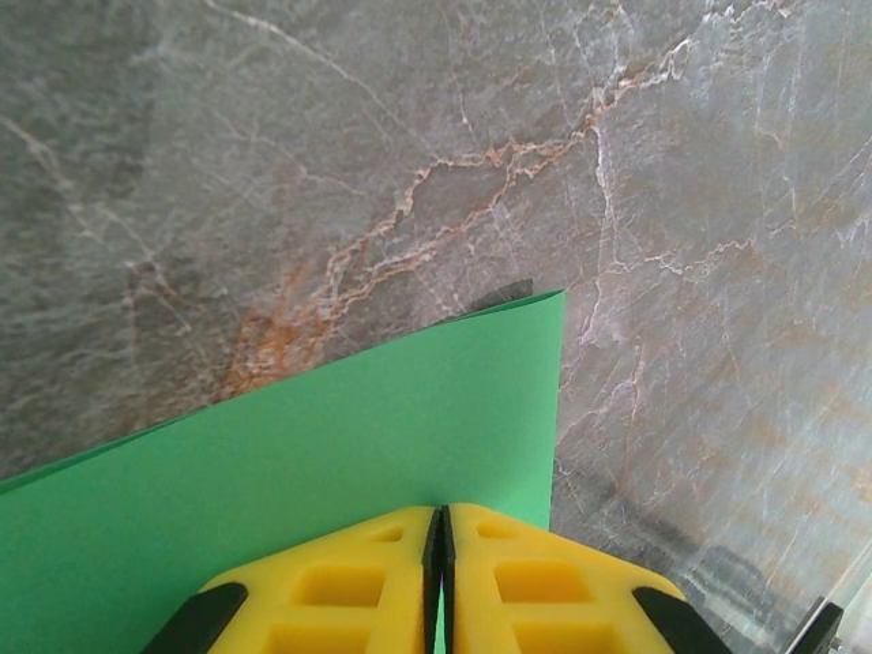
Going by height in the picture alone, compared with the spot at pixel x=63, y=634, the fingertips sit higher.
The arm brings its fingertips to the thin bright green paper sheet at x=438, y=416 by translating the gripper 0 millimeters right, 24 millimeters up and 1 millimeter back.
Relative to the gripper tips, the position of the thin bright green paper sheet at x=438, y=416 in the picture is higher.
